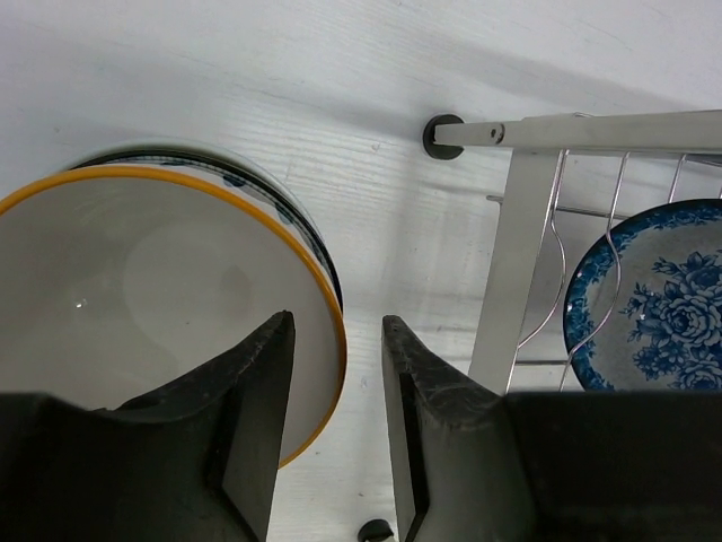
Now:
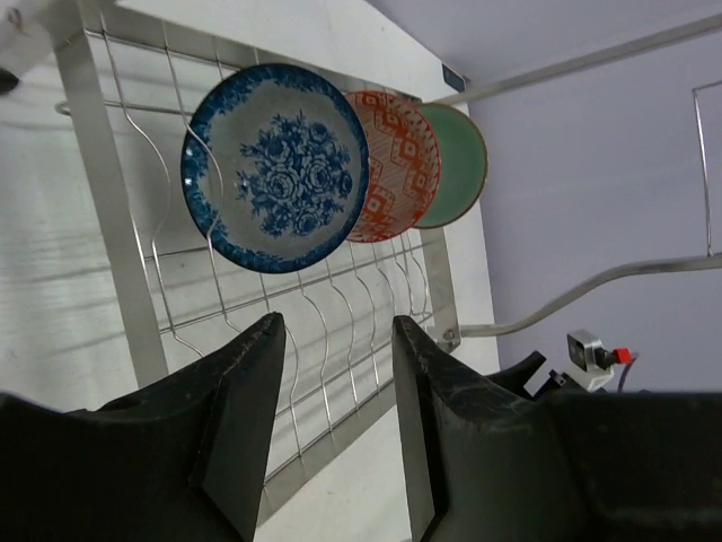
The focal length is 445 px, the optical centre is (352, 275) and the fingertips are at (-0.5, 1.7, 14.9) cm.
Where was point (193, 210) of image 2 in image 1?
[567, 317]
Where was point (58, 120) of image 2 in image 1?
[477, 186]
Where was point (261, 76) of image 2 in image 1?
out of view
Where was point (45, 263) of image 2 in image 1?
[414, 314]
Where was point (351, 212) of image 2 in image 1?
out of view
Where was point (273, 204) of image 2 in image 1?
[664, 336]
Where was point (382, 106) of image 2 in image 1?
out of view
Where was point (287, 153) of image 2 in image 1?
[719, 289]
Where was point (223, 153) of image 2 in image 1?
[632, 261]
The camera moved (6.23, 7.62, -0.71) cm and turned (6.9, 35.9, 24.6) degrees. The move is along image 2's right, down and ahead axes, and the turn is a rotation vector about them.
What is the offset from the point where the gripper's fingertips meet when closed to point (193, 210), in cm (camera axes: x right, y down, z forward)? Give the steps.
Same point in image 1: (567, 317)
Lens distortion: small
With the camera's turn undone = (567, 317) rotated by (-6.9, -35.9, -24.6) degrees = (290, 337)
Disparity in y = 337 − 210 = 127 px
Pixels from centre = 337 − 275 = 62 px
Depth = (focal length × move down − pixels from centre × move ahead) ÷ disparity = (445 × 7.62 − 62 × (-0.71)) ÷ 127 = (3390.9 − (-44.02)) ÷ 127 = 3434.92 ÷ 127 = 27.0 cm
Right of the camera = (x − centre x) × depth ÷ focal length = (193 − 352) × 27.0 ÷ 445 = -9.6 cm
Down from the camera = (y − centre y) × depth ÷ focal length = (210 − 275) × 27.0 ÷ 445 = -3.9 cm
From the fingertips = (right, down, depth) − fingertips = (-9.6, -3.9, 27.0) − (-0.5, 1.7, 14.9) = (-9.1, -5.6, 12.1) cm
Between the fingers? no
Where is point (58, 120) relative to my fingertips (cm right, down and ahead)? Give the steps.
Same point in image 1: (477, 186)
Lens distortion: small
With the camera's turn undone = (477, 186) rotated by (-6.9, -35.9, -24.6) degrees = (158, 255)
Disparity in y = 255 − 120 = 135 px
Pixels from centre = 255 − 275 = -20 px
Depth = (focal length × move down − pixels from centre × move ahead) ÷ disparity = (445 × 7.62 − (-20) × (-0.71)) ÷ 135 = (3390.9 − 14.2) ÷ 135 = 3376.7 ÷ 135 = 25.0 cm
Right of the camera ≈ -16.8 cm
Down from the camera ≈ -8.8 cm
From the fingertips = (right, down, depth) − fingertips = (-16.8, -8.8, 25.0) − (-0.5, 1.7, 14.9) = (-16.3, -10.5, 10.1) cm
Between the fingers? no
